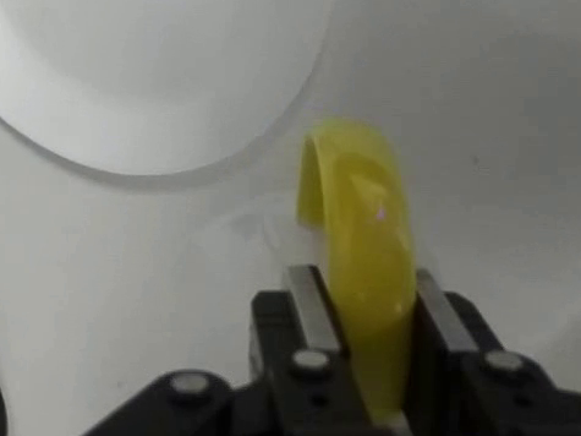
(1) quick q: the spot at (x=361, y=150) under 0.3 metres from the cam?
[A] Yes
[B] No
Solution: A
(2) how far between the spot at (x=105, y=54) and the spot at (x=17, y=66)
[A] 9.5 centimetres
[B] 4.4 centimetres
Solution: B
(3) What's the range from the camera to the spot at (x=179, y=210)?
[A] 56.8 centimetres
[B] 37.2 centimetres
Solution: B
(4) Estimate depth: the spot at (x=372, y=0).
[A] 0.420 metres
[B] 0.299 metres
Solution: B
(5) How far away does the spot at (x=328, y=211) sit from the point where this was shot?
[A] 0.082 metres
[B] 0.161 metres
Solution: B
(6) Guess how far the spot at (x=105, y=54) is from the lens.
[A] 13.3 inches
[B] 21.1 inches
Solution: A
